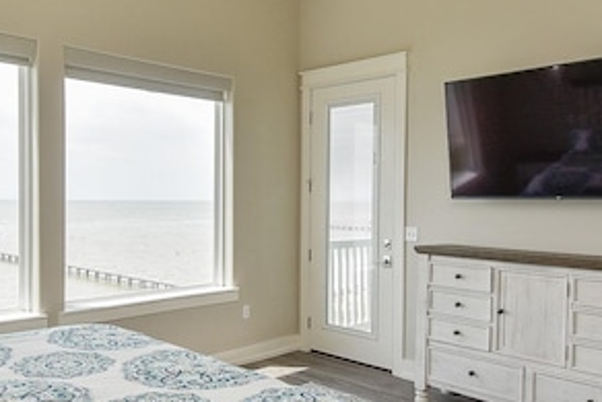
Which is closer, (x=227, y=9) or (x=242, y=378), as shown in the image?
(x=242, y=378)

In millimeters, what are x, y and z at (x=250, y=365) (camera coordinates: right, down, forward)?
(-415, 1313, 4660)

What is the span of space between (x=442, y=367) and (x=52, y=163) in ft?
9.03

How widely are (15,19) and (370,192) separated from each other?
2.74 m

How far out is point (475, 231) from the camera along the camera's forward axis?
13.3ft

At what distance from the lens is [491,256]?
354cm

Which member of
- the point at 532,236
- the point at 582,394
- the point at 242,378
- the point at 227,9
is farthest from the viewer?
the point at 227,9

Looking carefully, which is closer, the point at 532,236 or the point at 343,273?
the point at 532,236

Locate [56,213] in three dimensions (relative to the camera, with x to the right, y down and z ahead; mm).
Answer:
(-1546, 79, 3618)

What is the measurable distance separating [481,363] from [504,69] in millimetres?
1851

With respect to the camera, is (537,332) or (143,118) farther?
(143,118)

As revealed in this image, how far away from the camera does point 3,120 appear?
350cm

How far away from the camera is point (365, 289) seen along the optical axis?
185 inches

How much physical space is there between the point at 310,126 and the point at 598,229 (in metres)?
2.35

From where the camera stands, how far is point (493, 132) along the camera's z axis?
3.80 metres

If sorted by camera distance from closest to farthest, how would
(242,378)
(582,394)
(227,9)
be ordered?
(242,378) → (582,394) → (227,9)

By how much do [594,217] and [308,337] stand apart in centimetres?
249

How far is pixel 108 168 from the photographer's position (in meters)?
4.00

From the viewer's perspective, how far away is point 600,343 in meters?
3.14

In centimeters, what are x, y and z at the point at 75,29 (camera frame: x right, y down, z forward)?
(-145, -109, 371)

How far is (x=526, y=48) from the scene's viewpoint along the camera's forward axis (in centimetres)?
382

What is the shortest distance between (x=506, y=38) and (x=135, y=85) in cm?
248

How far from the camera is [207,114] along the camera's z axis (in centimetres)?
463
